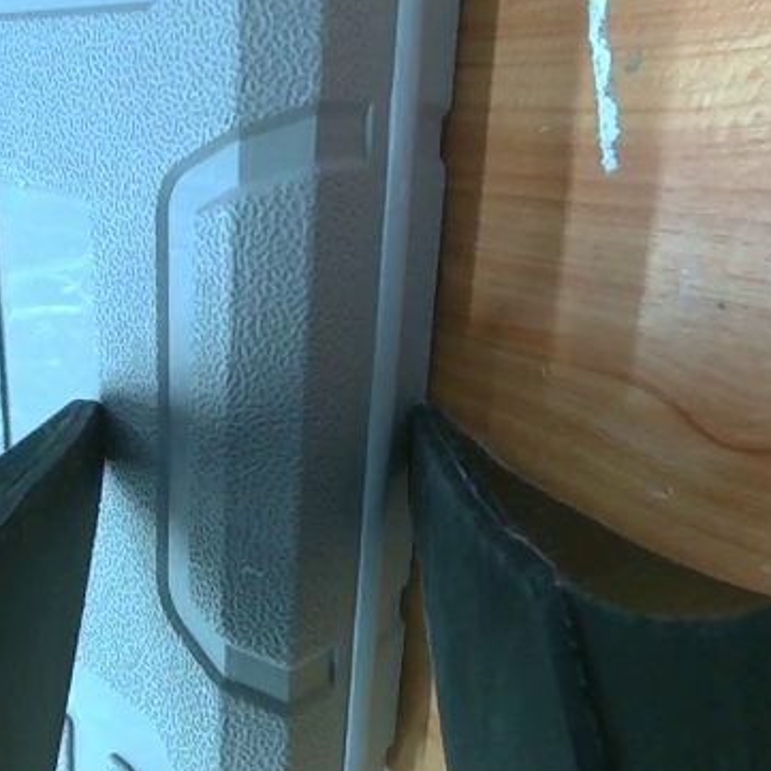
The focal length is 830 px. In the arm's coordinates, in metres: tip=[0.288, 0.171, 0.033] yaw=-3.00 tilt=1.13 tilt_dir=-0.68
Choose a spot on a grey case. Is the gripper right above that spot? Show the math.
Grey case: at (171, 20)
Spot straight below the gripper: (261, 424)
Offset right in the image ≈ 0.010 m (as if seen from straight overhead; perspective puts the point's pixel left of the landing spot)
Offset up in the image ≈ 0.066 m
Image right, in the arm's axes = (cos(yaw), sin(yaw)) = (cos(-3.00), sin(-3.00)) = (-0.990, -0.141)
Image up, in the arm's axes = (-sin(yaw), cos(yaw)) = (0.141, -0.990)
Move = offset right · image right + offset up · image up = 0.010 · (-0.990, -0.141) + 0.066 · (0.141, -0.990) = (-0.001, -0.067) m
Goal = tip + move = (0.288, 0.171) + (-0.001, -0.067) = (0.287, 0.104) m
Length of the move = √((-0.001)² + (-0.067)²) = 0.067 m
Lined up (within 0.02 m)? 0.067 ≥ 0.02, so no
